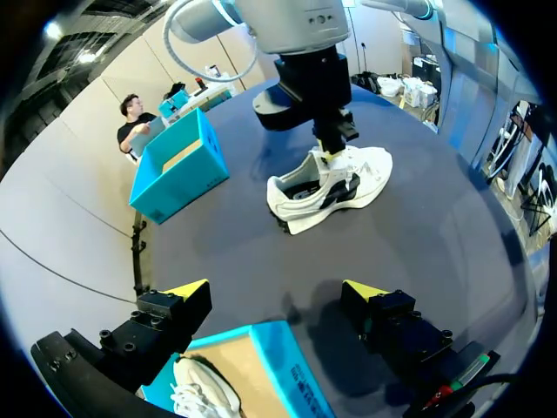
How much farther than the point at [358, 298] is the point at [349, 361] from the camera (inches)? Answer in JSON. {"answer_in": 5.4}
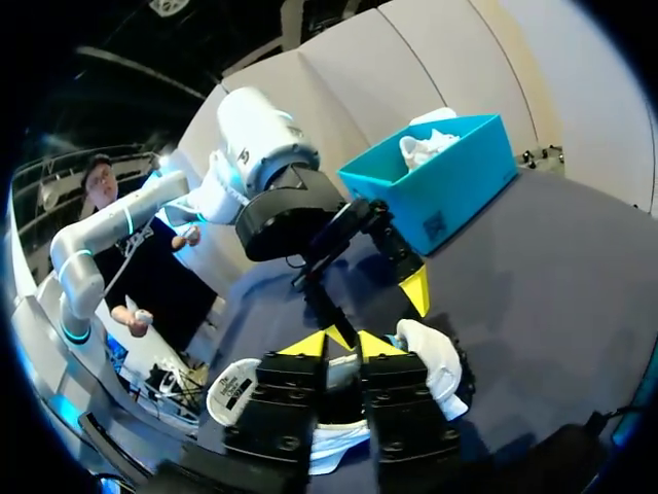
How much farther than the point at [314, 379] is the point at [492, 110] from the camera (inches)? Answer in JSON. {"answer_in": 46.6}
